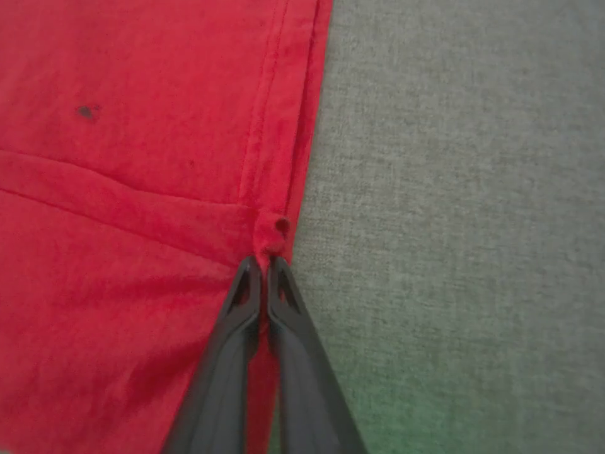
How far into the scene is point [47, 417], counting from the camera?
Close to 78 millimetres.
If I'm looking through this camera, how far away is point [241, 228]?
Estimated at 99 millimetres.
From this vantage point, how far off is point [132, 249]?
Point [132, 249] sits about 95 millimetres away.
Which has more distance from the camera: point [154, 210] or point [314, 366]?
Point [154, 210] is farther.
Range to point [84, 206]?
Depth: 97 millimetres.
